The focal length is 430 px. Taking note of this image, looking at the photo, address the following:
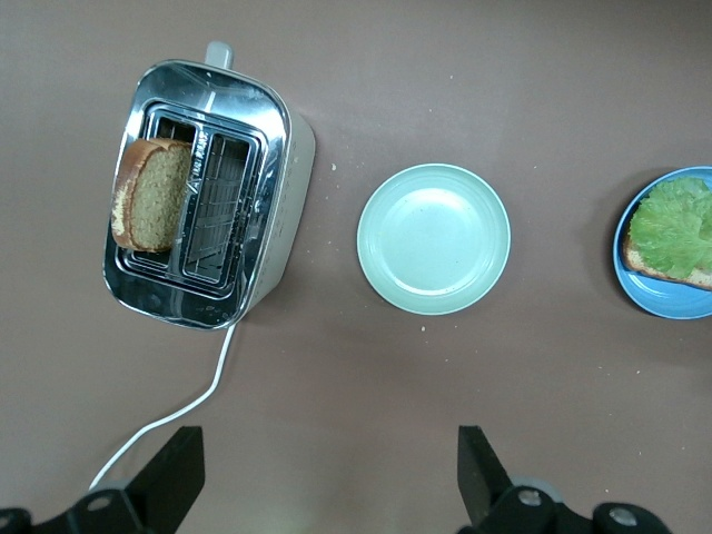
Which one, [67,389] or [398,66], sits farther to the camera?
[67,389]

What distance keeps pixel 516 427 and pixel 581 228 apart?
0.300 m

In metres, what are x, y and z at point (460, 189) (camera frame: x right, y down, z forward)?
(0.130, -0.107, 0.560)

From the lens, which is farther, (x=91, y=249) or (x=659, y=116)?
(x=91, y=249)

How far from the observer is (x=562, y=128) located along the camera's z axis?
1.811 ft

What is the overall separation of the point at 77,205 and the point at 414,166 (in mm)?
468

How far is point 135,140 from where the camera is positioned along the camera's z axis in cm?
37.0

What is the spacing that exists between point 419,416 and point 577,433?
0.233 metres

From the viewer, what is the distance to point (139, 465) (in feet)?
2.192

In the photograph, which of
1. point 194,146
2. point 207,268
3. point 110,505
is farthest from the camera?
point 207,268

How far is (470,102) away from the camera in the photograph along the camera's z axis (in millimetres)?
551

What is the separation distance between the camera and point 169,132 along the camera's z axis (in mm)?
407

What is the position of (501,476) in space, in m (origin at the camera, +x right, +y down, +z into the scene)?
(0.038, 0.056, 0.116)

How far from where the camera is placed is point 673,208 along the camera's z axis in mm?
537

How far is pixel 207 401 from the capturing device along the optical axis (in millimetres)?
642

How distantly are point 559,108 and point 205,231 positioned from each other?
45.8cm

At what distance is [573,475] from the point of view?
0.642 m

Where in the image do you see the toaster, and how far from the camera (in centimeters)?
(279,179), 40.3 centimeters
